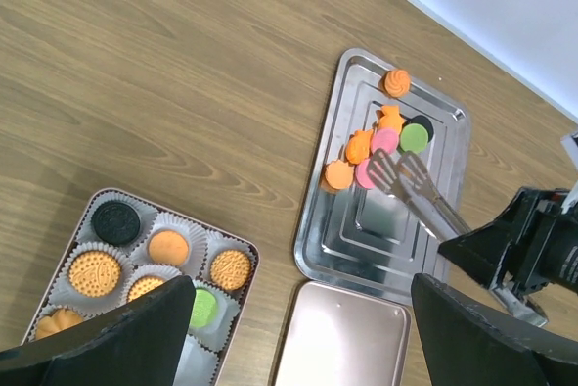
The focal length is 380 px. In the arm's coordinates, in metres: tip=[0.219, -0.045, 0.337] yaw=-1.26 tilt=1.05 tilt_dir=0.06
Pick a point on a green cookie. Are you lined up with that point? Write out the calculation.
Green cookie: at (205, 303)
Going straight down, the gripper lands at: (195, 284)
Error right in the picture ≈ 0.010 m
Error up in the picture ≈ -0.021 m
Picture right, in the arm's axes = (cos(yaw), sin(yaw)) = (cos(-1.26), sin(-1.26)) = (0.306, -0.952)
Picture up, in the arm's axes = (-sin(yaw), cos(yaw)) = (0.952, 0.306)
Move = error right × picture right + error up × picture up = 0.010 × (0.306, -0.952) + (-0.021) × (0.952, 0.306) = (-0.017, -0.016) m
New position = tip + move = (0.219, -0.045) + (-0.017, -0.016) = (0.202, -0.061) m
Distance to move = √((-0.017)² + (-0.016)²) = 0.023 m
Lined up (within 0.02 m)? 0.023 ≥ 0.02, so no
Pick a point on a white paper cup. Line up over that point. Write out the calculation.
White paper cup: at (147, 211)
Going straight down, the gripper lands at: (195, 284)
Error right in the picture ≈ -0.057 m
Error up in the picture ≈ 0.081 m
Picture right, in the arm's axes = (cos(yaw), sin(yaw)) = (cos(-1.26), sin(-1.26)) = (0.306, -0.952)
Picture up, in the arm's axes = (-sin(yaw), cos(yaw)) = (0.952, 0.306)
Move = error right × picture right + error up × picture up = -0.057 × (0.306, -0.952) + 0.081 × (0.952, 0.306) = (0.060, 0.079) m
New position = tip + move = (0.219, -0.045) + (0.060, 0.079) = (0.279, 0.034) m
Distance to move = √(0.060² + 0.079²) = 0.099 m
Lined up already (within 0.02 m)? 0.099 ≥ 0.02, so no
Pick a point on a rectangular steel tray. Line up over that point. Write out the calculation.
Rectangular steel tray: at (359, 240)
Going straight down, the gripper lands at: (195, 284)
Error right in the picture ≈ 0.225 m
Error up in the picture ≈ 0.061 m
Picture right, in the arm's axes = (cos(yaw), sin(yaw)) = (cos(-1.26), sin(-1.26)) = (0.306, -0.952)
Picture up, in the arm's axes = (-sin(yaw), cos(yaw)) = (0.952, 0.306)
Move = error right × picture right + error up × picture up = 0.225 × (0.306, -0.952) + 0.061 × (0.952, 0.306) = (0.127, -0.196) m
New position = tip + move = (0.219, -0.045) + (0.127, -0.196) = (0.346, -0.241) m
Distance to move = √(0.127² + (-0.196)²) = 0.234 m
Lined up already (within 0.02 m)? 0.234 ≥ 0.02, so no
